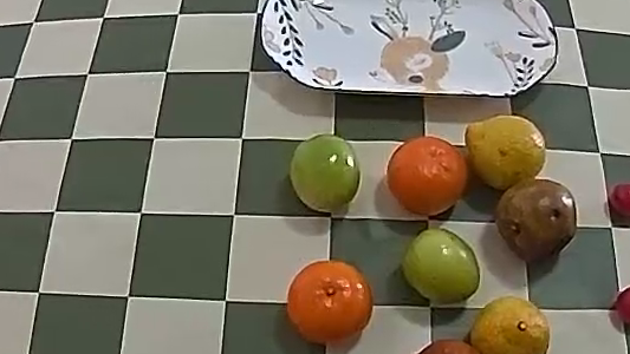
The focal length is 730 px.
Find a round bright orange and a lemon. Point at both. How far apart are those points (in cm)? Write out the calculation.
Round bright orange: at (326, 305), depth: about 52.4 cm
Lemon: at (511, 332), depth: about 50.9 cm
Difference in the image plane: about 13.4 cm
Depth difference = 52.4 - 50.9 = 1.5 cm
Straight-line distance = sqrt(difference in the image plane^2 + depth difference^2) = sqrt(13.4^2 + 1.5^2) = 13.5 cm
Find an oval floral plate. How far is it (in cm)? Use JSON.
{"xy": [339, 27], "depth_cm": 66.4}
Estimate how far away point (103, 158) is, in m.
0.61
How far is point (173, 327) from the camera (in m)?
0.55
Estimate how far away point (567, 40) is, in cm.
66.7
